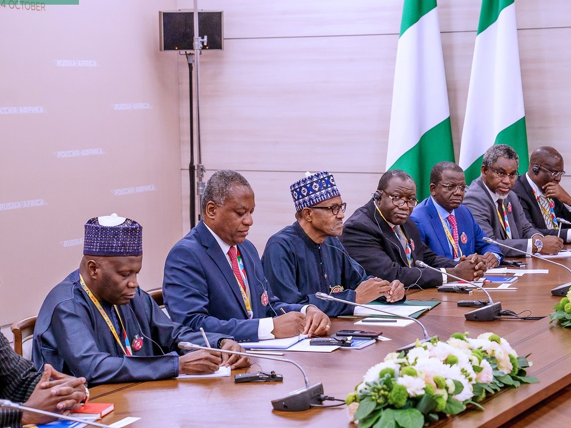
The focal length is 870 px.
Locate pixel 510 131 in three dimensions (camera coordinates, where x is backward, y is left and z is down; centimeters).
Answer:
(-655, -170, -63)

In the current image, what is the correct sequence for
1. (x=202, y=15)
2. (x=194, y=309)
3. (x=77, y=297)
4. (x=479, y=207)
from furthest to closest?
(x=202, y=15) → (x=479, y=207) → (x=194, y=309) → (x=77, y=297)

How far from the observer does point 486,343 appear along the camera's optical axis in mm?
2345

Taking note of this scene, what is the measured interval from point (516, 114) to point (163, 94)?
9.87ft

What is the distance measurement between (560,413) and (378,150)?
16.4 feet

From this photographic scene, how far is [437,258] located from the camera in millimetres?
4932

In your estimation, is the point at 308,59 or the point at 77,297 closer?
the point at 77,297

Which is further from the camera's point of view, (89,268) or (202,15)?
(202,15)

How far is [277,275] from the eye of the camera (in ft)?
12.7

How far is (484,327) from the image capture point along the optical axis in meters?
3.32

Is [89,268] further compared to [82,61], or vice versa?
[82,61]

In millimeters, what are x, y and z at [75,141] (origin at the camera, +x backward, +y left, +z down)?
(-6619, 1577, -544)

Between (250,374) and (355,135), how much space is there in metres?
4.74

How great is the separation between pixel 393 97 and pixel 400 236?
7.60ft

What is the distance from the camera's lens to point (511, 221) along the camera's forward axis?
19.5 feet

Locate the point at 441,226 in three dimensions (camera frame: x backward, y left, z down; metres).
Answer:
(-5.20, -0.94, 0.07)

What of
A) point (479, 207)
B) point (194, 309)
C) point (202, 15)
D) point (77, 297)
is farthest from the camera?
point (202, 15)

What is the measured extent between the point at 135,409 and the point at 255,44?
5.50 metres

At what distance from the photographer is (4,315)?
6024mm

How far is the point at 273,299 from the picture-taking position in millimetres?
3716

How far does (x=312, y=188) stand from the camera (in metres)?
3.93

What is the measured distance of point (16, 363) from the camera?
258 cm

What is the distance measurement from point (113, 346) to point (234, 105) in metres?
4.97
